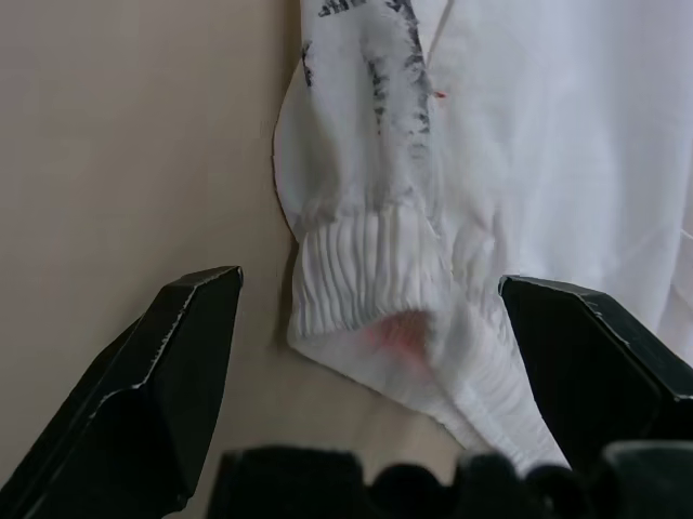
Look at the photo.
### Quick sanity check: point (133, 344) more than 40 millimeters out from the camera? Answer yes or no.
Yes.

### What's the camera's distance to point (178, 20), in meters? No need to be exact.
Approximately 0.09 meters.

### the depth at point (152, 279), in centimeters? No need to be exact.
Approximately 9 centimeters.

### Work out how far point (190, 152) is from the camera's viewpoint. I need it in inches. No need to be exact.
Approximately 4 inches.

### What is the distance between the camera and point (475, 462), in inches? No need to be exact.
Approximately 2 inches.

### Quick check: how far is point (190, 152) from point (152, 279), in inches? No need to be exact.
Approximately 1 inch.

